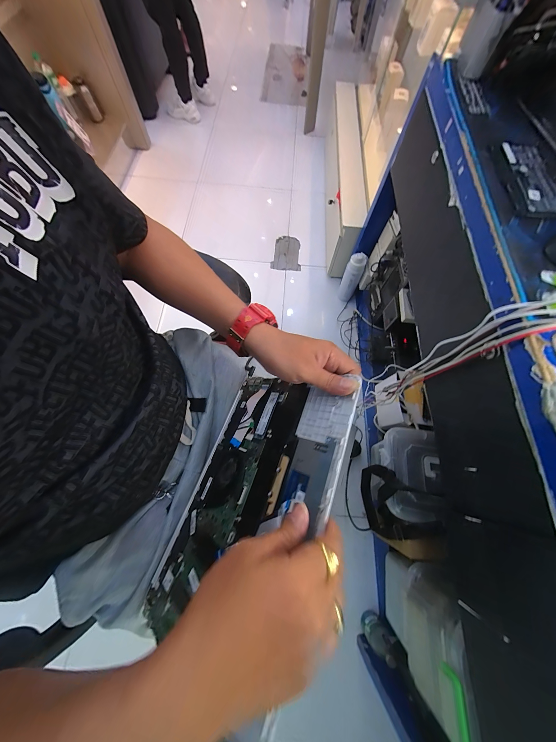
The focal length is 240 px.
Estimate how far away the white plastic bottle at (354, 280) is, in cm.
115.4
